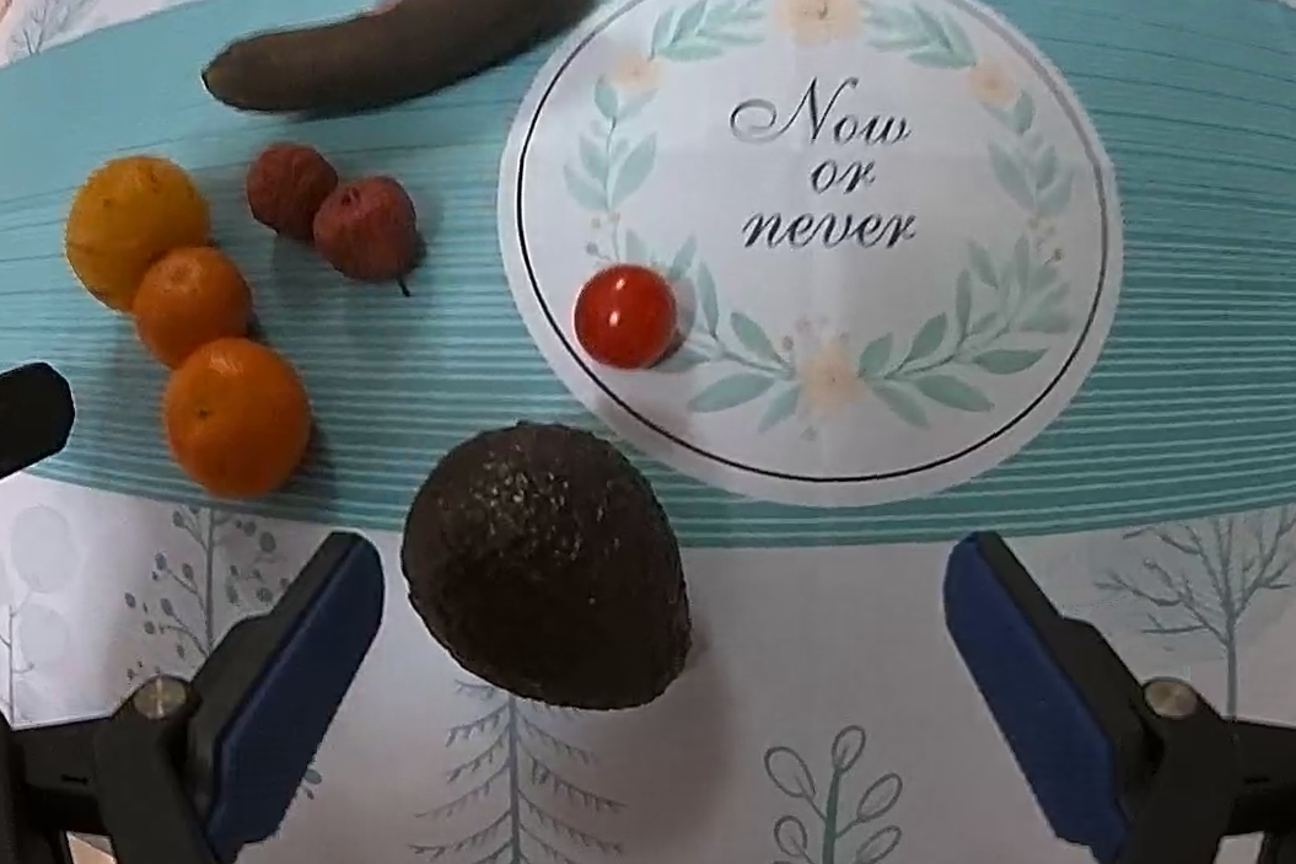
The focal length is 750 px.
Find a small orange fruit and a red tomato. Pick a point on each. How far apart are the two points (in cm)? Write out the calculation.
Small orange fruit: pixel (234, 402), depth: about 17.6 cm
Red tomato: pixel (623, 318), depth: about 19.0 cm
Gap in the image plane: about 10.7 cm
Depth gap = 19.0 - 17.6 = 1.4 cm
Straight-line distance = sqrt(gap in the image plane^2 + depth gap^2) = sqrt(10.7^2 + 1.4^2) = 10.8 cm
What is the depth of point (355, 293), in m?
0.22
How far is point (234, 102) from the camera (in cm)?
22.5
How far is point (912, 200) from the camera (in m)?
0.22
